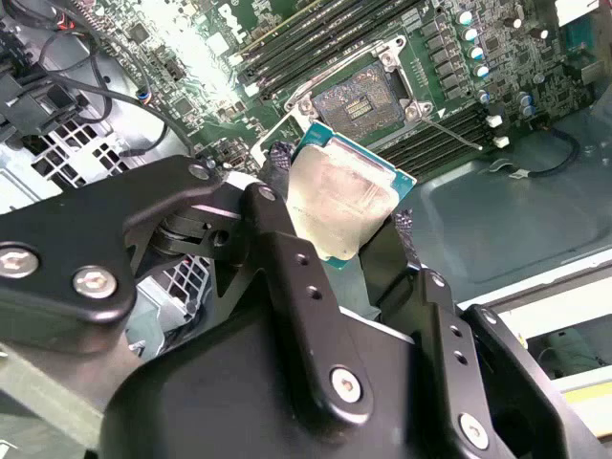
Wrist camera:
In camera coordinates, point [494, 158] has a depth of 32.5 centimetres.
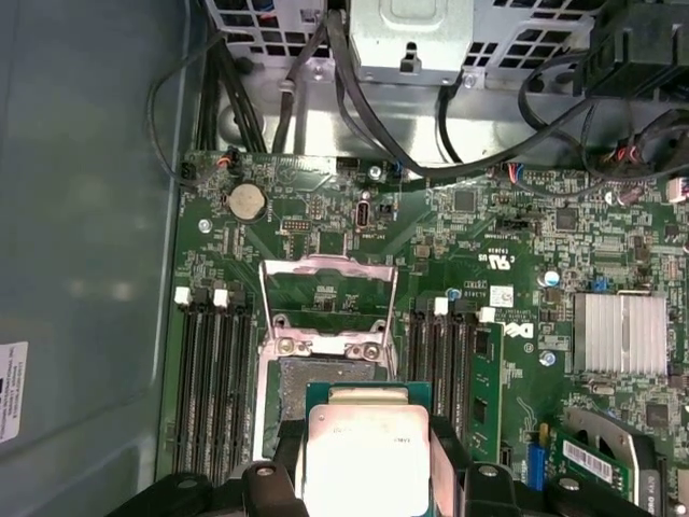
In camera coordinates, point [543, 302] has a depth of 23.7 centimetres.
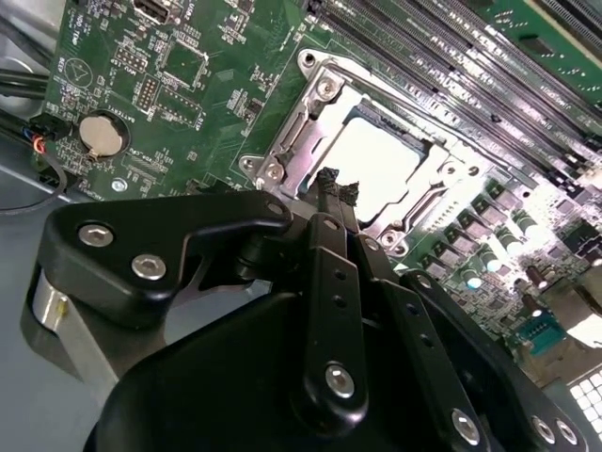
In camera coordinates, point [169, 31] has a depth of 15.5 centimetres.
